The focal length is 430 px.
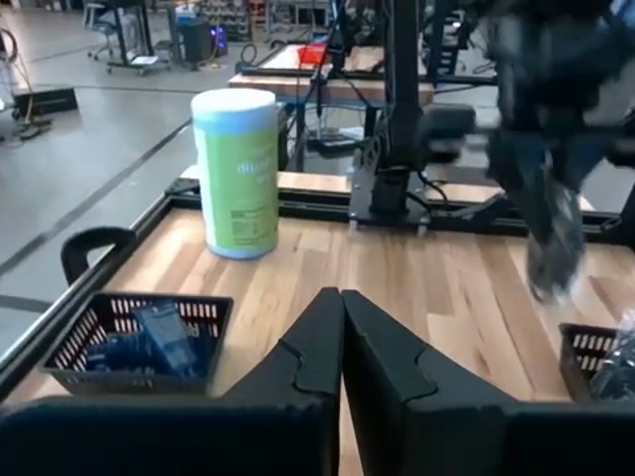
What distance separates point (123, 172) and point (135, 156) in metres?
0.289

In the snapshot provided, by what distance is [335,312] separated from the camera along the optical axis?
89mm

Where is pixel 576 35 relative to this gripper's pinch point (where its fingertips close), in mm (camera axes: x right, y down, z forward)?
(162, -152, 174)

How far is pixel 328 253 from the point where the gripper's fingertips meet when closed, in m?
0.514

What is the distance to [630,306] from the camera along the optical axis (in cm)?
54.2

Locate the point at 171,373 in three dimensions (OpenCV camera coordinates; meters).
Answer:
(-0.133, 0.123, 0.380)

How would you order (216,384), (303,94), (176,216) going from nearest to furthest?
(216,384) → (176,216) → (303,94)

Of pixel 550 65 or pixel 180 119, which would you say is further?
pixel 180 119

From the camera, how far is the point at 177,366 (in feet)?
1.251

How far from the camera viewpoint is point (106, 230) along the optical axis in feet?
1.898

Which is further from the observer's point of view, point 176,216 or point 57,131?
point 57,131

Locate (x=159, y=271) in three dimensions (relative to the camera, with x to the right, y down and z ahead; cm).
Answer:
(-21.5, 4.6, 57.2)

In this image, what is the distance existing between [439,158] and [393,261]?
24.9cm

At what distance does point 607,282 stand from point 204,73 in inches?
221.88

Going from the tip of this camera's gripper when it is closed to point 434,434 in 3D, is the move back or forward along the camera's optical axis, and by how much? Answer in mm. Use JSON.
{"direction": "back", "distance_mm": 60}

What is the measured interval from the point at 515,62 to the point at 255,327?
1.180 feet

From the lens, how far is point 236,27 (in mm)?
5393

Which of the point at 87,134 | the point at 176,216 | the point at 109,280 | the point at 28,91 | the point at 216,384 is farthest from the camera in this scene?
the point at 28,91

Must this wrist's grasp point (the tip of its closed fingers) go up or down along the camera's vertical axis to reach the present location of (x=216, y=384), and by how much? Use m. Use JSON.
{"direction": "down", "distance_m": 0.125}

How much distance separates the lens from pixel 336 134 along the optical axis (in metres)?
2.984

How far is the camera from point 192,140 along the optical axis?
3.537 m

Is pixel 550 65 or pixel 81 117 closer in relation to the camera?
pixel 550 65

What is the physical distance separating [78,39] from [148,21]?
1059 mm

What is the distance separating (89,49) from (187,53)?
4.700ft

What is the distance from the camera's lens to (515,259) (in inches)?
24.50

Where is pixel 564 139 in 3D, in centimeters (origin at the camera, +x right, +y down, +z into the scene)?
(17.8, -7.1, 31.6)

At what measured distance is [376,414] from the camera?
0.072 m
